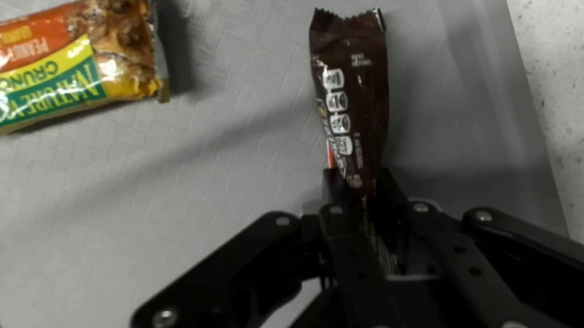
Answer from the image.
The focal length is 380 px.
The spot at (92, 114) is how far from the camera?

17.4 centimetres

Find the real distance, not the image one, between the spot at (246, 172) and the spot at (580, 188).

16.5 centimetres

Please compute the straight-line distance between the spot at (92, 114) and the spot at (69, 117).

1.1 centimetres

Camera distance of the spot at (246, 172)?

18.2 centimetres

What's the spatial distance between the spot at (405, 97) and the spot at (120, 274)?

16.8 centimetres

